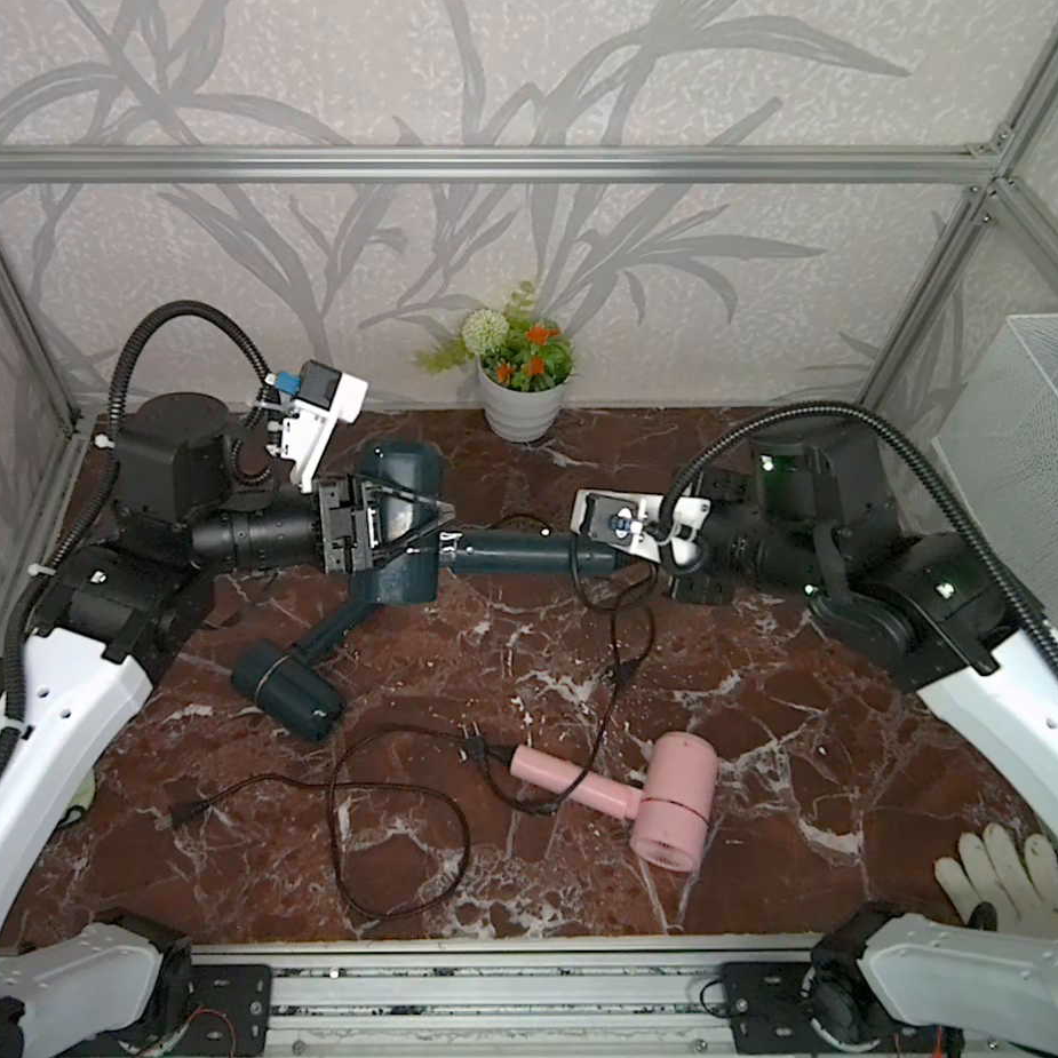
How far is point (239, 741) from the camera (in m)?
0.917
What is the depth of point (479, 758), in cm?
88.8
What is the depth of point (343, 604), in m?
1.011
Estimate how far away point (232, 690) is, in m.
0.933
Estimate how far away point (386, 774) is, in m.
0.895
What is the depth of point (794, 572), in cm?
52.6
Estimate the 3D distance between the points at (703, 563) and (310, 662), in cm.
50.6
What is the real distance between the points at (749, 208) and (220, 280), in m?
0.677
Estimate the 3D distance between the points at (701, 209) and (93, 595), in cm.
85.6
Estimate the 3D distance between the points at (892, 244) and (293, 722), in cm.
93.6
